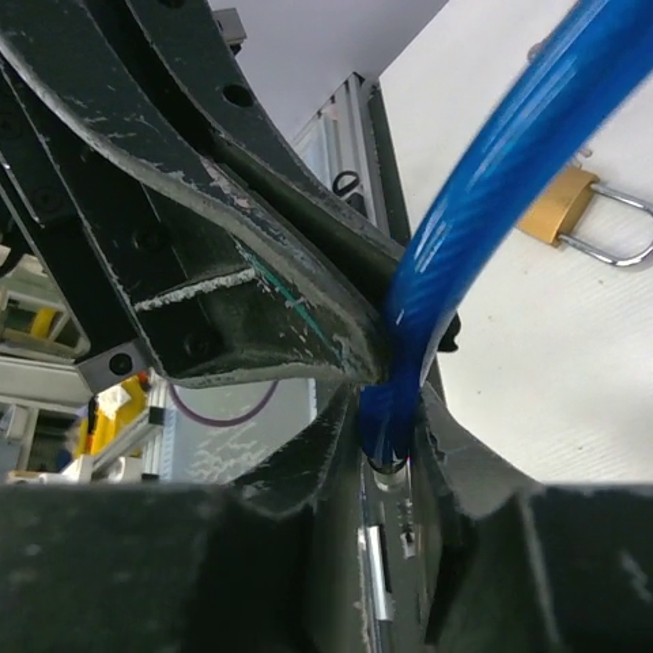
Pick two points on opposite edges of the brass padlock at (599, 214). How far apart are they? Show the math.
Actual span ≈ 4.6 cm
Opposite edges: (581, 250), (612, 190)
Span in pixels = √((612 - 581)² + (250 - 190)²) = 68 px
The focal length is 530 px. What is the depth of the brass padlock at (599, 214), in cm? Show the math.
Distance = focal length × actual span / span in pixels = 530 × 4.6 / 68 = 35.9 cm
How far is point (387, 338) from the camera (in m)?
0.091
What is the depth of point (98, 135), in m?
0.109
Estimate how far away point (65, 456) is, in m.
3.584
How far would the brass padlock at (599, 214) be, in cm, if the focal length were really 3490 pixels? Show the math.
Distance = focal length × actual span / span in pixels = 3490 × 4.6 / 68 = 236.1 cm
